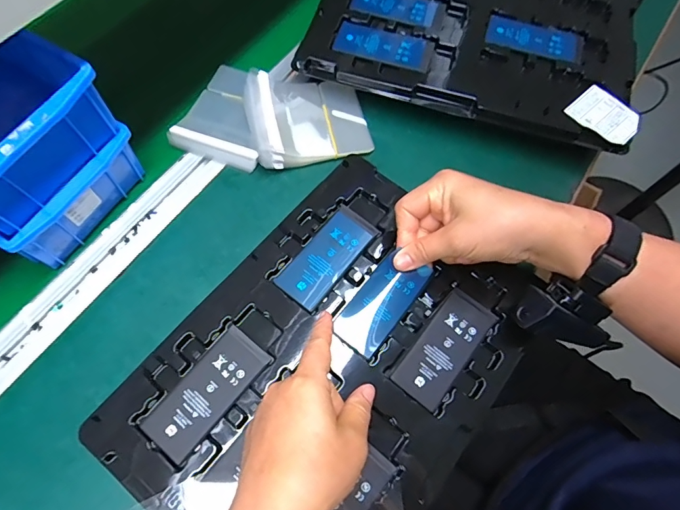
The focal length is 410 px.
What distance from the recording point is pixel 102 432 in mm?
293

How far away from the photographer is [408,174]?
45.1 cm

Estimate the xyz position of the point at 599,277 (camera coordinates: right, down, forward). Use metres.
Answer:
(0.187, 0.017, 0.304)

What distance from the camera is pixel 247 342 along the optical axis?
32.8 cm

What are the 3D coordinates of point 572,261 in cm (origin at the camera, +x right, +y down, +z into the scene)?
(17.0, 0.5, 30.8)

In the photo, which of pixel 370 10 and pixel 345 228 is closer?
pixel 345 228

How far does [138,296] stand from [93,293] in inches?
1.86

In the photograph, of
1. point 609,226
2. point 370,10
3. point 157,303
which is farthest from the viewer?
point 370,10

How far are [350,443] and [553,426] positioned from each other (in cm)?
29.6

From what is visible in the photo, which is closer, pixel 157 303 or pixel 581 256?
pixel 581 256

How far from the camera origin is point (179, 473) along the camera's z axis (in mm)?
285

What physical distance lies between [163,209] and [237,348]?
15.7cm

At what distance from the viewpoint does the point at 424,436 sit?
310mm

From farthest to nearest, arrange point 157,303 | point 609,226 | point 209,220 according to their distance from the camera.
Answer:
point 209,220 > point 157,303 > point 609,226

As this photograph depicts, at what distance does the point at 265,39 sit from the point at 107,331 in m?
0.361

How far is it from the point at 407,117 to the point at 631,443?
14.42 inches

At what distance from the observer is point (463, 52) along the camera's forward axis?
0.428 m

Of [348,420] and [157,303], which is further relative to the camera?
[157,303]

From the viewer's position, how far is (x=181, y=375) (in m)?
0.316

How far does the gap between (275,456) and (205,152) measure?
0.292 meters

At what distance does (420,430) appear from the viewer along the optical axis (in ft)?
1.020

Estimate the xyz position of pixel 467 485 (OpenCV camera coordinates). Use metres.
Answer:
(0.142, 0.260, 0.464)

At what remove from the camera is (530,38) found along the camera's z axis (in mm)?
446
